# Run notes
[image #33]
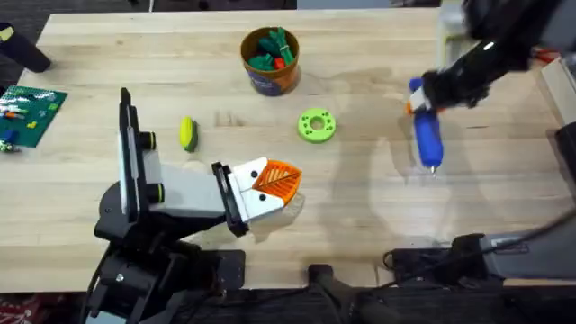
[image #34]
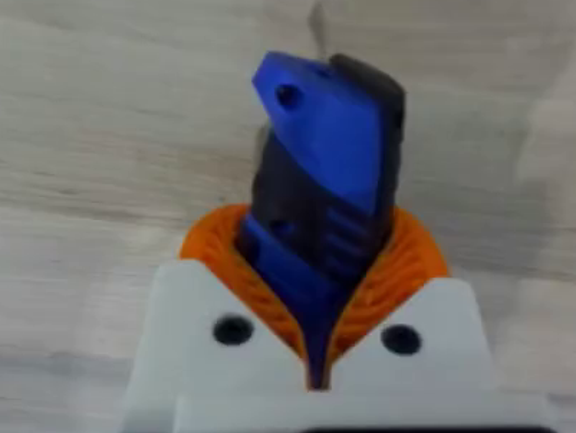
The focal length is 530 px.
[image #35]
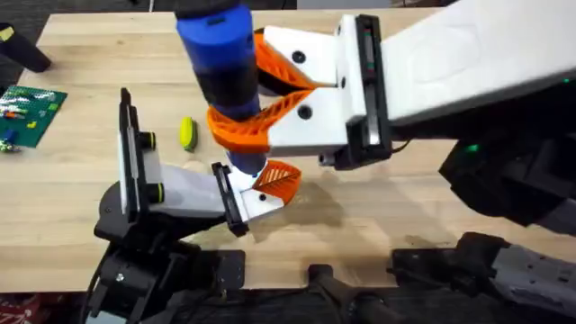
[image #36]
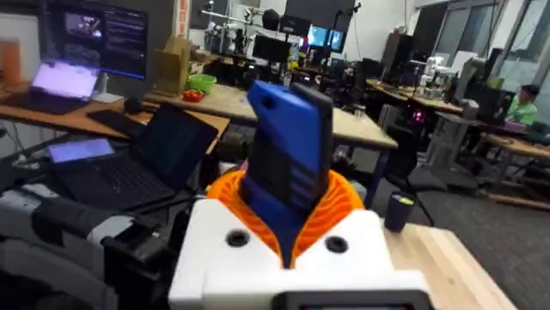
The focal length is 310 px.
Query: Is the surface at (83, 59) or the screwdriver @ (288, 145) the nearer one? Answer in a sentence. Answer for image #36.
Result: The screwdriver @ (288, 145) is nearer.
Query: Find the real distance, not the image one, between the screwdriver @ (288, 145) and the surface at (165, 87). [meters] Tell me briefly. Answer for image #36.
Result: Around 2.07 m, point to point.
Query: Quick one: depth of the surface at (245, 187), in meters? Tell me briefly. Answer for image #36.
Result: Approximately 0.17 m.
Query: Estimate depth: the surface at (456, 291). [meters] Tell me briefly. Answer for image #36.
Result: 0.73 m, roughly.
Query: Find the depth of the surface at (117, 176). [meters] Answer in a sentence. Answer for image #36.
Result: That's 0.89 m.
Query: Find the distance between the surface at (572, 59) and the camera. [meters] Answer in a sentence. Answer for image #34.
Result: I'd say 0.22 m.
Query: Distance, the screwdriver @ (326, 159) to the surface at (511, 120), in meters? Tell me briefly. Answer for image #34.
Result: About 0.12 m apart.
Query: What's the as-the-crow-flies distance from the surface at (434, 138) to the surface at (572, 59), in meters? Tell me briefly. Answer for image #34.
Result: ~0.07 m
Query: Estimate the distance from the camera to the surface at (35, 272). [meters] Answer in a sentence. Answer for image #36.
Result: I'd estimate 0.42 m.
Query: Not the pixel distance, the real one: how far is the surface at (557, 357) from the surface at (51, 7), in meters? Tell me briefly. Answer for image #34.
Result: Approximately 0.32 m.
